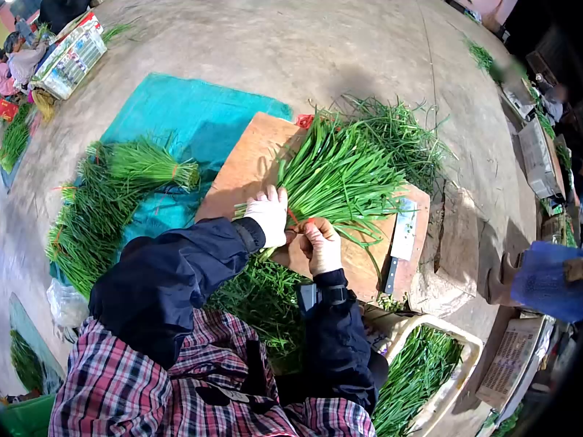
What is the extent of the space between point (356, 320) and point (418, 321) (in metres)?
0.252

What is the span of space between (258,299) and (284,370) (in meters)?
0.338

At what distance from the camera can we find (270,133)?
588 mm

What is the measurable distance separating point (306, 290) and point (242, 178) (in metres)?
0.324

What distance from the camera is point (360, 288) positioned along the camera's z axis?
533mm

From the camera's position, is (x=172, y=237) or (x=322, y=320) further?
(x=322, y=320)

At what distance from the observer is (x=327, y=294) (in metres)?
0.377

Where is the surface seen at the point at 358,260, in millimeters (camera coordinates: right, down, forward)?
(169, 106, 541)

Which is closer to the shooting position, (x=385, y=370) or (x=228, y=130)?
(x=385, y=370)

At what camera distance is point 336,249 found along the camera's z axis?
0.408 m

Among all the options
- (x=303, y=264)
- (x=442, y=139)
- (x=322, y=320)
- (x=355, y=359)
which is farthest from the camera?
(x=442, y=139)

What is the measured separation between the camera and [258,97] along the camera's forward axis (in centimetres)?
93.8

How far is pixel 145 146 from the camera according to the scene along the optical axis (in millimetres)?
786

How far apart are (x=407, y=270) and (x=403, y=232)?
107mm

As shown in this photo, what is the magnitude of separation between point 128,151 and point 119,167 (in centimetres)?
7.9

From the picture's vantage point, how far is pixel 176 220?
781mm

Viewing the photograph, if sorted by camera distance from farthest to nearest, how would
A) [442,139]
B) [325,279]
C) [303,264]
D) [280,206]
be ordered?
[442,139], [303,264], [280,206], [325,279]

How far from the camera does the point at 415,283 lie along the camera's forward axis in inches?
32.35

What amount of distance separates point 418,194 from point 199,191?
2.520 ft

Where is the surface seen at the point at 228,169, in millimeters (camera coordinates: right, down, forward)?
(-160, -125, 548)

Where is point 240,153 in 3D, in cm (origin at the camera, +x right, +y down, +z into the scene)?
(-13.3, -17.1, 55.9)

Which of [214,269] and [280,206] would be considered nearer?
[214,269]

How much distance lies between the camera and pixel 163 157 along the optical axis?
77.5 centimetres
